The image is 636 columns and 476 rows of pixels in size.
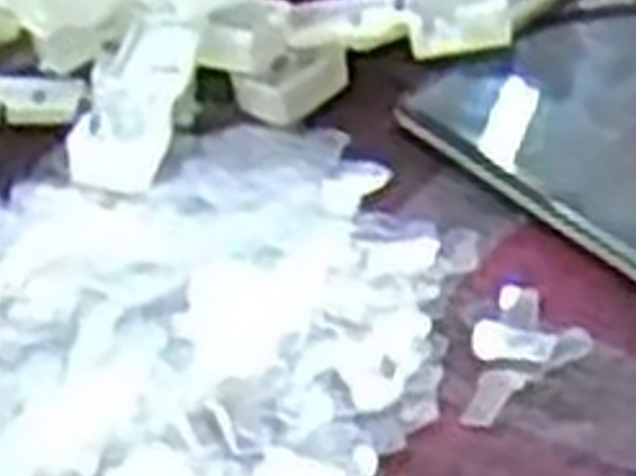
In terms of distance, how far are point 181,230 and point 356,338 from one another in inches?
1.97

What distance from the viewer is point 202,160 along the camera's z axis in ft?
1.560

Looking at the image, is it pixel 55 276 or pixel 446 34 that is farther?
pixel 446 34

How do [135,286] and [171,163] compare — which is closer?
[135,286]

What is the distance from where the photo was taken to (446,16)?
0.495m

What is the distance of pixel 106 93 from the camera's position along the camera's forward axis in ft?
1.600

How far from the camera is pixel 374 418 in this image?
403 mm

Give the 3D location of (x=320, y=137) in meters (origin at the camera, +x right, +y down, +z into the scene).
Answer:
(0.001, -0.024, 0.486)

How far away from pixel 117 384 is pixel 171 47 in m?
0.111

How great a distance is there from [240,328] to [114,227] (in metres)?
0.046

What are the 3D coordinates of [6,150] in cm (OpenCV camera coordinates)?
(-7.5, -2.1, 49.7)

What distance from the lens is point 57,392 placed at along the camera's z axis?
0.410m

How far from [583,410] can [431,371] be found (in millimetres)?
33

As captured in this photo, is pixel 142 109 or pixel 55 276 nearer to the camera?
pixel 55 276

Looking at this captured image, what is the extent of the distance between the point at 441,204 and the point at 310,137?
0.046 meters

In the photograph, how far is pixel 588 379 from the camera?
1.333 feet

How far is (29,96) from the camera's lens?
1.652 ft

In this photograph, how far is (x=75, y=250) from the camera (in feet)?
1.446

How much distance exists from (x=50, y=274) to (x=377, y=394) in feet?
0.257

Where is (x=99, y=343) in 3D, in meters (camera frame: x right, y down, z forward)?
(-0.045, 0.022, 0.417)

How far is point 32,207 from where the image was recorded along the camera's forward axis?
1.507 feet
